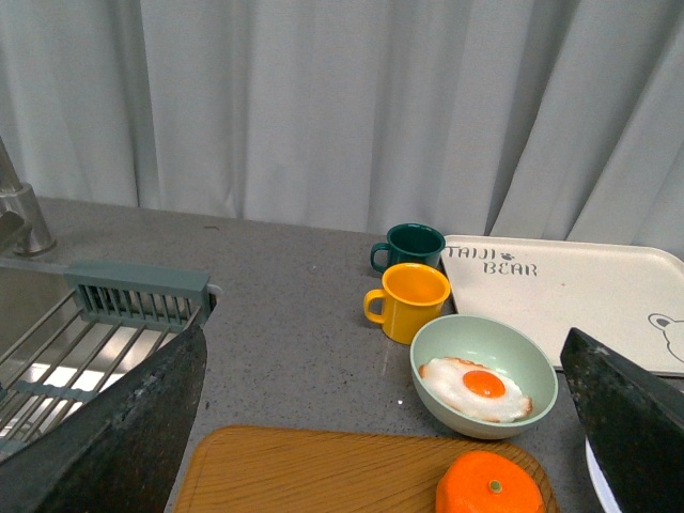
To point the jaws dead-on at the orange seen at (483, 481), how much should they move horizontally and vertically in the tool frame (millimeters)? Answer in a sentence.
The in-plane displacement from the gripper axis to the orange seen at (483, 481) amounts to 87 millimeters right and 207 millimeters down.
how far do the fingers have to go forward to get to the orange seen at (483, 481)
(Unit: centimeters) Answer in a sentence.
The forward distance from the fingertips along the tool axis to the orange seen at (483, 481) is 9.6 centimeters.
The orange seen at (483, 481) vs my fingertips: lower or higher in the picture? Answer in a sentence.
The orange seen at (483, 481) is lower in the picture.
